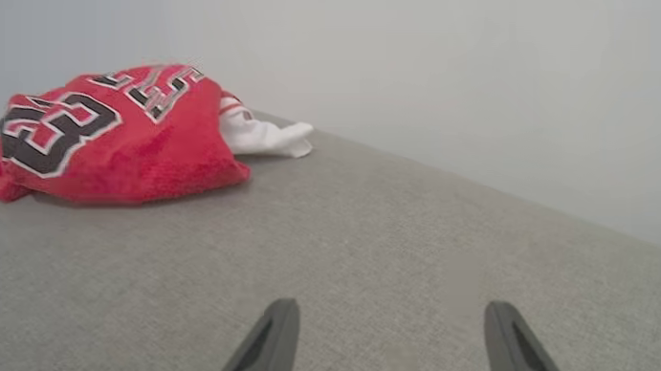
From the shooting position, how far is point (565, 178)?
0.537 metres

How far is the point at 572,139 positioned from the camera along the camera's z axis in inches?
20.40

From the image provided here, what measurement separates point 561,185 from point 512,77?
0.140 meters

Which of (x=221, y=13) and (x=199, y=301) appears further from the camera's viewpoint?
(x=221, y=13)

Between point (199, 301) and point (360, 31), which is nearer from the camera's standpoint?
point (199, 301)

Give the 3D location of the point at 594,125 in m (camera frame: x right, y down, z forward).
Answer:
(0.290, -0.067, 0.499)

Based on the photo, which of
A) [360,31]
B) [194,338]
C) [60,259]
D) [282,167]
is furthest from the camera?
[360,31]

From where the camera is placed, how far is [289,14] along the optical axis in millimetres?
689

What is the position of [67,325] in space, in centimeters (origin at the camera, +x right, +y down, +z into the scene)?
(-13.8, 7.4, 25.8)

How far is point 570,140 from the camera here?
20.44 inches

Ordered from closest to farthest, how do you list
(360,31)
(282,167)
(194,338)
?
(194,338), (282,167), (360,31)

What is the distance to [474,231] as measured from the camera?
0.328 metres

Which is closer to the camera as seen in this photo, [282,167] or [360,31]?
[282,167]

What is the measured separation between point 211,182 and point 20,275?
0.425 feet

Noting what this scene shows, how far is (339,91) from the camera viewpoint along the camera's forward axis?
2.247 feet

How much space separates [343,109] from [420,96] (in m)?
0.123

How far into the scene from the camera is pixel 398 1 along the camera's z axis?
1.928ft

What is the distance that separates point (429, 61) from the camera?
0.590 meters

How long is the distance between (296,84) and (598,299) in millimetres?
554

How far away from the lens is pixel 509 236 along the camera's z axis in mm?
322

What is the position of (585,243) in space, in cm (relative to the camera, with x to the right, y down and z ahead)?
(18.3, 4.1, 31.9)

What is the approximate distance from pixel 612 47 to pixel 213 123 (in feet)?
1.299

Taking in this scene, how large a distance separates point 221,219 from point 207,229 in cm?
1.4
